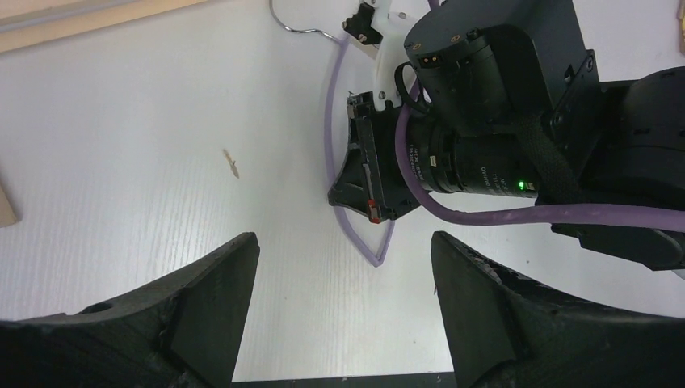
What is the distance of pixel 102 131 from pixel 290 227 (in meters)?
0.184

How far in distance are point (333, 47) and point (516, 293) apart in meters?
0.345

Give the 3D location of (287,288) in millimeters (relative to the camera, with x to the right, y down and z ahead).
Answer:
(-59, 91, 339)

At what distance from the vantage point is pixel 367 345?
0.359 metres

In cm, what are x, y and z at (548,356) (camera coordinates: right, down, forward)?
(3.6, 2.9, 6.2)

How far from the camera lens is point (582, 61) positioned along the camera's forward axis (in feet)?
0.511

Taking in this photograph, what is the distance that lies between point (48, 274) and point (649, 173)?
15.61 inches

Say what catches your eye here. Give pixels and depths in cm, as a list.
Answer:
- small chip (232,164): 33.1 cm

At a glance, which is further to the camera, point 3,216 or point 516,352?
point 3,216

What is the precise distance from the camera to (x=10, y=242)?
276mm

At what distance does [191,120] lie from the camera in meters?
0.323

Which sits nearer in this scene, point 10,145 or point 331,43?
point 10,145

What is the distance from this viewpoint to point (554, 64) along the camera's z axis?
0.466 feet

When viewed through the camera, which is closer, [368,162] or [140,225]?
[368,162]

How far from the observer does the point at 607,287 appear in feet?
1.528

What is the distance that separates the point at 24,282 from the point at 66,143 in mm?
116

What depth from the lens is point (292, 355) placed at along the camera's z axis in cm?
33.6

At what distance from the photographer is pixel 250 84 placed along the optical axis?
1.120 feet
